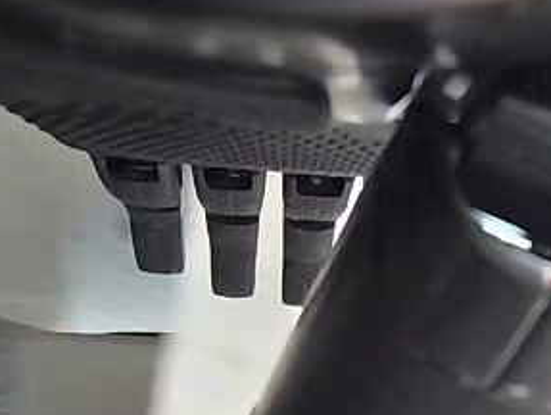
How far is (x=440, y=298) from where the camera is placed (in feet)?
0.175

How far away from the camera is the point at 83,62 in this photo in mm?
56

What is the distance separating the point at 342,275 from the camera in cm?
6.1

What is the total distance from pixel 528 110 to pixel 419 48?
0.012 metres

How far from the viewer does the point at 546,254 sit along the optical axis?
0.060 m

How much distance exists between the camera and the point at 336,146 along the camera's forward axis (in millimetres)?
74

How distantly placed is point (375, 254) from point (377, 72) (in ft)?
0.056

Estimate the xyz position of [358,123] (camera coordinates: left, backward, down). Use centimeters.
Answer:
(-0.9, -6.3, -0.9)

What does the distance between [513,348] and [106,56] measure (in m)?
0.045

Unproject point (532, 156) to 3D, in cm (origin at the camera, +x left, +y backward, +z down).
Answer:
(-2.4, -5.5, -0.5)

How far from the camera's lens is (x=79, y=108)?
0.067 m

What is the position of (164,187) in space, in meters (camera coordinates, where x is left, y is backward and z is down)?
(0.024, -0.131, -0.004)

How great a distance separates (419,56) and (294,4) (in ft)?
0.038

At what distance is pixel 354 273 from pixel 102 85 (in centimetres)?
3.0

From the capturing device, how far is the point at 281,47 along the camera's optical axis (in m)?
0.053

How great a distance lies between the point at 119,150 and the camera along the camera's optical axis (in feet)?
0.299

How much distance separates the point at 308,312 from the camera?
0.067m
